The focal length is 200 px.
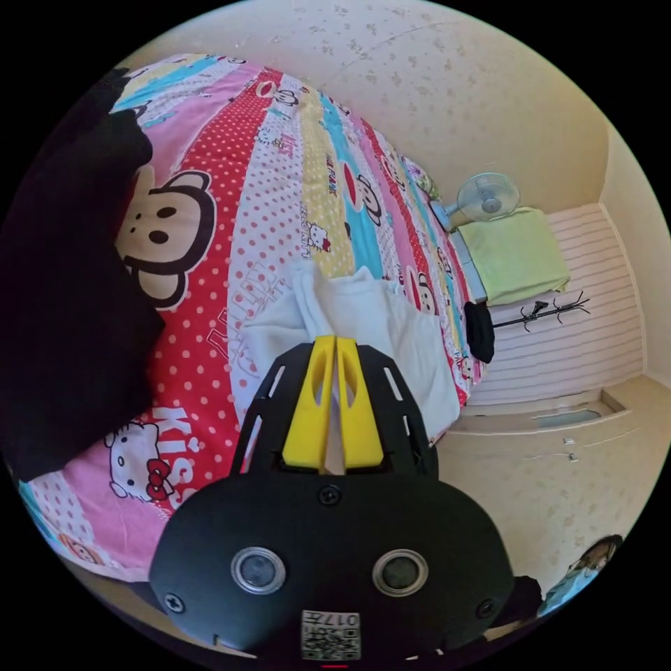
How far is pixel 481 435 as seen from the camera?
1.44m

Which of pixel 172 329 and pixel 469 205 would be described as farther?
pixel 469 205

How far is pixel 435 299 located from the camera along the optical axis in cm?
64.3

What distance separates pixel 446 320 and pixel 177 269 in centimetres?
77.5

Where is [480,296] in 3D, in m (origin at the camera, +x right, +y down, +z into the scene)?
(1.528, -0.484, 1.752)

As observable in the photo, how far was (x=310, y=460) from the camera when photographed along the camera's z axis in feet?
0.20

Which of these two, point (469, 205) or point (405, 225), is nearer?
point (405, 225)

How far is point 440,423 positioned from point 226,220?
548mm

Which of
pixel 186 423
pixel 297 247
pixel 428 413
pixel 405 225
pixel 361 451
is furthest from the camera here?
pixel 405 225

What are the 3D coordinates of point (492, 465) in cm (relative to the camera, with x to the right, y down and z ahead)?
(117.4, 93.6, 103.4)

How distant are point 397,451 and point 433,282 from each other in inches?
29.42

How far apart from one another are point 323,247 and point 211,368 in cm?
24.3

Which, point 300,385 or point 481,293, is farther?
point 481,293

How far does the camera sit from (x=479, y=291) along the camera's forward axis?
5.748ft

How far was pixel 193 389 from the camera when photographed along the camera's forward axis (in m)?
0.16

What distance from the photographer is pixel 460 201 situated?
1.03 meters

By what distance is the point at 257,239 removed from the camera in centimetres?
22.2

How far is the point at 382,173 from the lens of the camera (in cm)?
63.6

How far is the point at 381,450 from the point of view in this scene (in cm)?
6.4

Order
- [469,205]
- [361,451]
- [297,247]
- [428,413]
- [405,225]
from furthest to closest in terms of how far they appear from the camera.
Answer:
[469,205] > [405,225] > [428,413] > [297,247] > [361,451]

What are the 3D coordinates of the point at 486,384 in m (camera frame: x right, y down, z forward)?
(1.947, 0.546, 2.106)

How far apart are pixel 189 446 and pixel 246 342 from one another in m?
0.12
